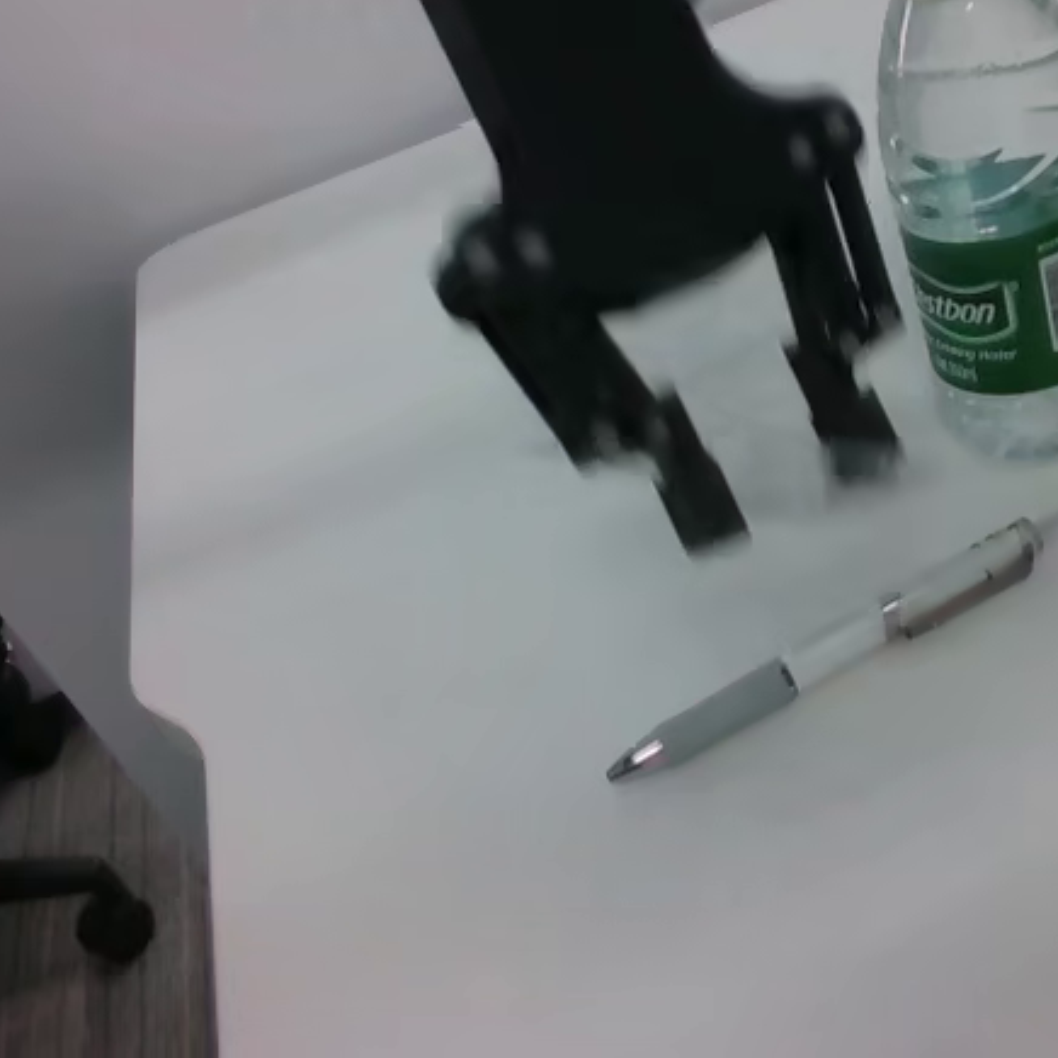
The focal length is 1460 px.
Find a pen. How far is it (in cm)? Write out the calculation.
Pixel: (835, 651)
Opposite edges: (608, 778), (1043, 536)
Apparent span = √((1043 - 608)² + (778 - 536)²) = 498 px
Physical span ≈ 13.8 cm
Distance from the camera = focal length × physical span / apparent span = 1460 × 13.8 / 498 = 40.5 cm
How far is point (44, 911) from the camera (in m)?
1.561
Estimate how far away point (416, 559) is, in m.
0.502
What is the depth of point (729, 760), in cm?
38.8
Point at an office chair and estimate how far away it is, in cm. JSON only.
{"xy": [30, 882], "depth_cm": 148.6}
